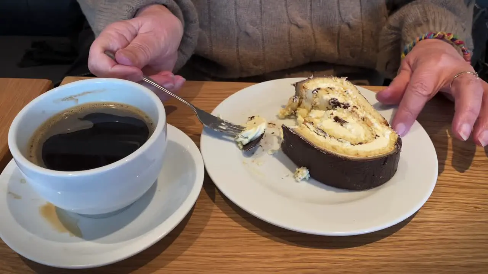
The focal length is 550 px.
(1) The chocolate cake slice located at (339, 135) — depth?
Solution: The depth is 43.3 centimeters.
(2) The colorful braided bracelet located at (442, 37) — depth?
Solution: The depth is 51.8 centimeters.
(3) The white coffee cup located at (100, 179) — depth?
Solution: The depth is 33.1 centimeters.
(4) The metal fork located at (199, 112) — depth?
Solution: The depth is 45.7 centimeters.
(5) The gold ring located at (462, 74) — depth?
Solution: The depth is 47.5 centimeters.
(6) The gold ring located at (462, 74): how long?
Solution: 2.4 centimeters or so.
